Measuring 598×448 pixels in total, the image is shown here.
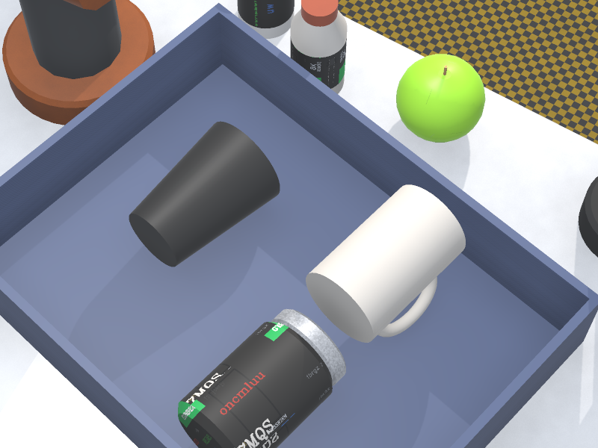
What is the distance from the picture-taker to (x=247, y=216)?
1.08 meters

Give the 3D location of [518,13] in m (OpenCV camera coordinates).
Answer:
(0.337, -0.323, 2.023)

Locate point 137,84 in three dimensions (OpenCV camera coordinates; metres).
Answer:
(-0.131, -0.113, 1.070)

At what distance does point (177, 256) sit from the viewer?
3.322ft

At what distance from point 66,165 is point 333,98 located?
0.22 metres

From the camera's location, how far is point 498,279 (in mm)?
1049

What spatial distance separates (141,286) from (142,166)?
11.3 cm

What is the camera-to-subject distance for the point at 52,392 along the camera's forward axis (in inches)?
39.62

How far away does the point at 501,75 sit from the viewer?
6.447 ft

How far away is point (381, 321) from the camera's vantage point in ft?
3.13

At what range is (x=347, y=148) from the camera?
1.09 m

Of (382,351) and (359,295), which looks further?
(382,351)

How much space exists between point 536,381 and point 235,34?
38.0 centimetres

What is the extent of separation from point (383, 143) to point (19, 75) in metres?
0.32

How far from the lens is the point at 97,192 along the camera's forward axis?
1092mm

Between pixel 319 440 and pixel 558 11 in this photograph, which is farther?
pixel 558 11

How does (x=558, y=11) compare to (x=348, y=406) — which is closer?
(x=348, y=406)
